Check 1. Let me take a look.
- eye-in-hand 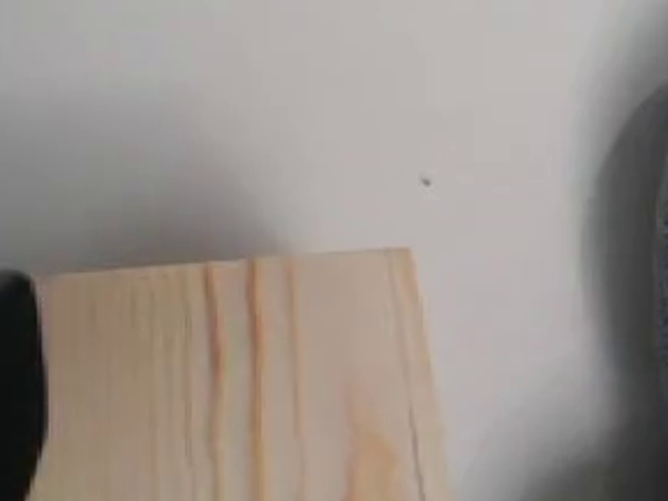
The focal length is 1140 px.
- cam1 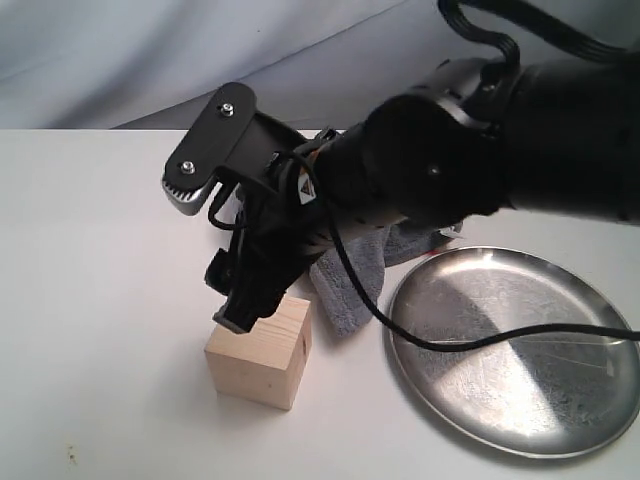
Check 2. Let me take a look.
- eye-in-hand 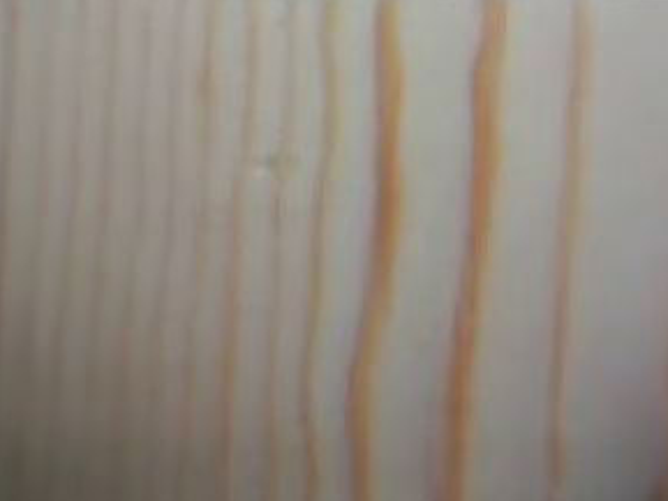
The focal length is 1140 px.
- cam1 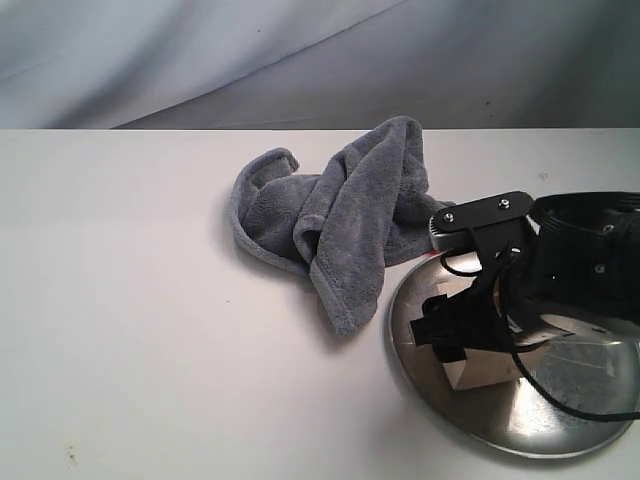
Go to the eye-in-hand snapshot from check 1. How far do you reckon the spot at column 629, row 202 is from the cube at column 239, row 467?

roughly 168 millimetres

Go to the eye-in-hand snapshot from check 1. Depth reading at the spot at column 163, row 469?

roughly 217 millimetres

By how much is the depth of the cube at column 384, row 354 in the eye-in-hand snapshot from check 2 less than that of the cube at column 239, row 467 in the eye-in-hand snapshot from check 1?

130 millimetres

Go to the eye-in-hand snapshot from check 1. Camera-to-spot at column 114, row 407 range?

roughly 218 millimetres

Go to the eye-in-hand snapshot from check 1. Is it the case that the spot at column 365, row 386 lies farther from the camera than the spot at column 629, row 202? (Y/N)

N

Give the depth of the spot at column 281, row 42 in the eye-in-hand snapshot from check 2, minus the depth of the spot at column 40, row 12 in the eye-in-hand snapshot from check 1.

-225 millimetres

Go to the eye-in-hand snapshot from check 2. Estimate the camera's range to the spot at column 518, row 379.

roughly 89 millimetres

